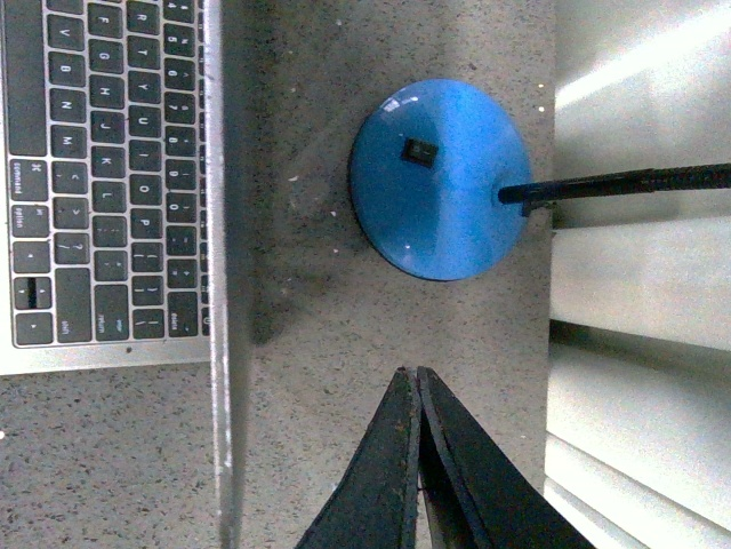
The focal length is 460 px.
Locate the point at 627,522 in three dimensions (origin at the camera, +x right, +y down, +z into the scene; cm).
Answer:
(16.8, 15.5, 28.9)

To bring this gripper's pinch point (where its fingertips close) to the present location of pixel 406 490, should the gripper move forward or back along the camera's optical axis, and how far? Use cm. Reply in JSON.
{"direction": "back", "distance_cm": 3.6}

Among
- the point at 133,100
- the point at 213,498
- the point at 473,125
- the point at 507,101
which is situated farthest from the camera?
the point at 507,101

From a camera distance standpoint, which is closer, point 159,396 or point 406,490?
point 406,490

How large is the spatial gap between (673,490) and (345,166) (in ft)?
0.90

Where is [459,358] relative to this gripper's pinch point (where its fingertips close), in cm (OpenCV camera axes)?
(6.1, 3.5, 23.6)

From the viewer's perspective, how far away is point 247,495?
289 millimetres

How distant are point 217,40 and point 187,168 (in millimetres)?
202

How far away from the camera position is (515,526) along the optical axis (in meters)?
0.06

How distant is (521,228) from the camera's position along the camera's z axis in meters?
0.34

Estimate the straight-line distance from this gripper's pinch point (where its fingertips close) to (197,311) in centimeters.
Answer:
19.9

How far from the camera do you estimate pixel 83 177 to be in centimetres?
24.5

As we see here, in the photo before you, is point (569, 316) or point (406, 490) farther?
point (569, 316)

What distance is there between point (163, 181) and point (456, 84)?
20.2cm

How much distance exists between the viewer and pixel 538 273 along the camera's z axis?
1.173 feet

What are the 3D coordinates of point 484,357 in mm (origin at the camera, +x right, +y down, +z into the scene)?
(90, 58, 344)

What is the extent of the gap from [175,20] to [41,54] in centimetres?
7.1

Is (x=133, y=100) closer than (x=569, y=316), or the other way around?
(x=133, y=100)

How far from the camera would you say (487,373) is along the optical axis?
0.34 meters

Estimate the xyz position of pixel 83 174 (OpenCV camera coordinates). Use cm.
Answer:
(-15.3, -5.7, 24.5)

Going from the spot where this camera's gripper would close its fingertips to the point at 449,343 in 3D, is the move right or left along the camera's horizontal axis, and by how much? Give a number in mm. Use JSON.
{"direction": "right", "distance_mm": 53}

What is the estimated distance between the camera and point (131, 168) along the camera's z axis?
0.829ft

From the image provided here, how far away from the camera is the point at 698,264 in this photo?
249mm

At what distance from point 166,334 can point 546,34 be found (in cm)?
35.2

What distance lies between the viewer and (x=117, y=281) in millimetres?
253

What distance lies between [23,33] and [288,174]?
0.15 meters

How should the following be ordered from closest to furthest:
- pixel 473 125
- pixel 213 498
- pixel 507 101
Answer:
1. pixel 213 498
2. pixel 473 125
3. pixel 507 101
